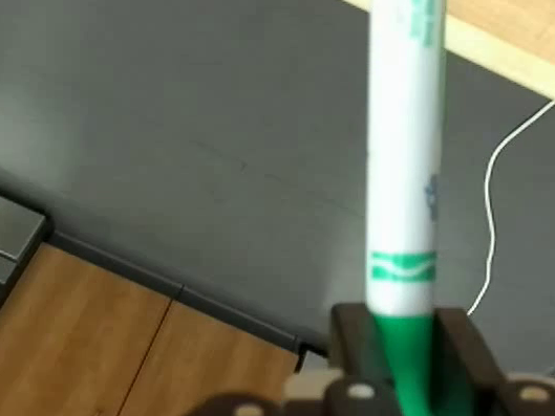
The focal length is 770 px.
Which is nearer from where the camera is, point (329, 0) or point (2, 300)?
point (329, 0)

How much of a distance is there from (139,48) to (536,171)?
0.94 metres

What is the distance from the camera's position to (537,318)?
212.9 cm

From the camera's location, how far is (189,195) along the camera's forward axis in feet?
7.08

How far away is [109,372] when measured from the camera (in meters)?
2.23

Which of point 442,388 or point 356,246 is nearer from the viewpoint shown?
point 442,388

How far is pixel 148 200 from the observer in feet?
7.34

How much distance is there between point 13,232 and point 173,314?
1.816ft

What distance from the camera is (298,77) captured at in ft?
5.66

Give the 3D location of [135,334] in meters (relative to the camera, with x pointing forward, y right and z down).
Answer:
(2.330, -0.435, 0.390)

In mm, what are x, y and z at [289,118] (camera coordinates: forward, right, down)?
(1834, 26, -208)

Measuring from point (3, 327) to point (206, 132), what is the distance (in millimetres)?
858

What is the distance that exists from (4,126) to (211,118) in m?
0.66

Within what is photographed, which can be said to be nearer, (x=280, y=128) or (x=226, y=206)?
(x=280, y=128)

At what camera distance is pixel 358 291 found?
2.27m

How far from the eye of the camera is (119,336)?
231.0cm

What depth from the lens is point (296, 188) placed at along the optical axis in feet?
6.58
